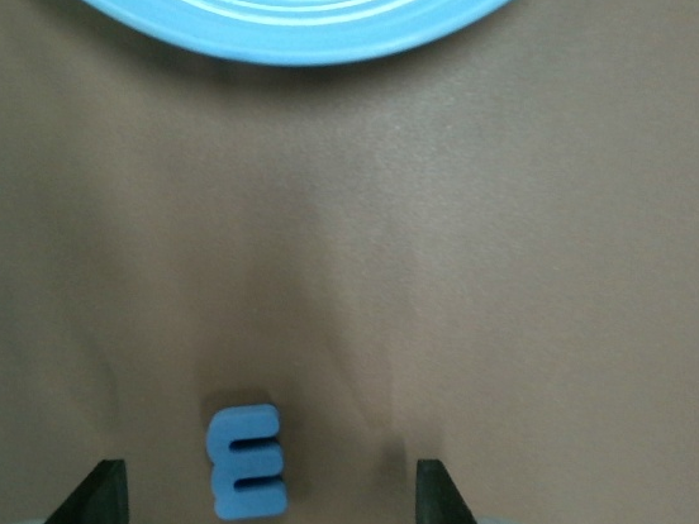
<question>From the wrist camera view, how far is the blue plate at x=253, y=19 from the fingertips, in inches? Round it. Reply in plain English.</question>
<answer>Distance from the claw tips to the blue plate at x=253, y=19 is estimated at 5 inches.</answer>
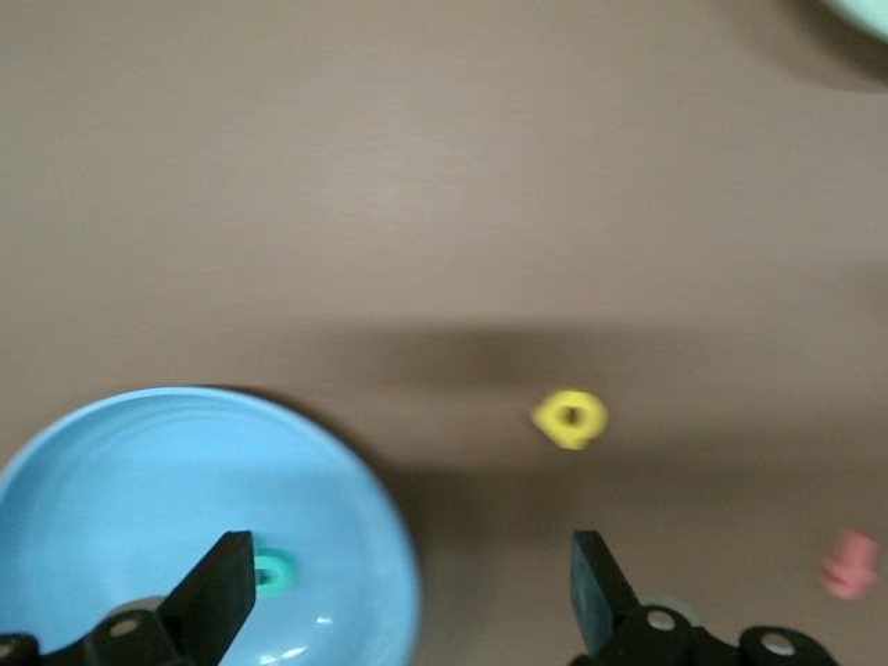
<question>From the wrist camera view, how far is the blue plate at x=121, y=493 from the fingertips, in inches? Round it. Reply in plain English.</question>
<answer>Distance from the claw tips to the blue plate at x=121, y=493 is estimated at 7 inches.</answer>
